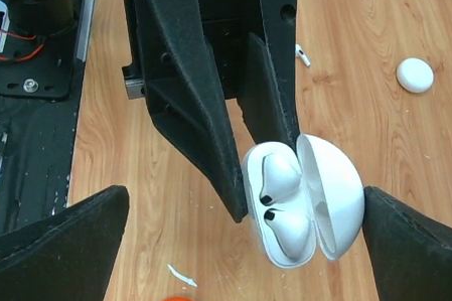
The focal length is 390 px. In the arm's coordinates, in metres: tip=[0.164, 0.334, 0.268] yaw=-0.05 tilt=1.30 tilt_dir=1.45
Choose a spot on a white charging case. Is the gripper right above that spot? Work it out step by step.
White charging case: pixel (321, 208)
Spot straight below the gripper: (239, 202)
Gap right in the picture ≈ 0.025 m
Gap up in the picture ≈ -0.007 m
Picture right, in the arm's axes = (cos(yaw), sin(yaw)) = (cos(-0.05), sin(-0.05)) = (0.999, -0.050)
Picture up, in the arm's axes = (-sin(yaw), cos(yaw)) = (0.050, 0.999)
Move = gap right × picture right + gap up × picture up = 0.025 × (0.999, -0.050) + (-0.007) × (0.050, 0.999) = (0.025, -0.008) m
Goal = tip + move = (0.164, 0.334) + (0.025, -0.008) = (0.189, 0.326) m
Distance to move = √(0.025² + (-0.008)²) = 0.026 m
Lined up (within 0.02 m)? 0.026 ≥ 0.02, so no
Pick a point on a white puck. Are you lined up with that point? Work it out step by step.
White puck: pixel (416, 77)
Spot straight below the gripper: (239, 202)
Gap right in the picture ≈ 0.274 m
Gap up in the picture ≈ 0.249 m
Picture right, in the arm's axes = (cos(yaw), sin(yaw)) = (cos(-0.05), sin(-0.05)) = (0.999, -0.050)
Picture up, in the arm's axes = (-sin(yaw), cos(yaw)) = (0.050, 0.999)
Move = gap right × picture right + gap up × picture up = 0.274 × (0.999, -0.050) + 0.249 × (0.050, 0.999) = (0.286, 0.235) m
Goal = tip + move = (0.164, 0.334) + (0.286, 0.235) = (0.450, 0.569) m
Distance to move = √(0.286² + 0.235²) = 0.370 m
Lined up (within 0.02 m)? 0.370 ≥ 0.02, so no
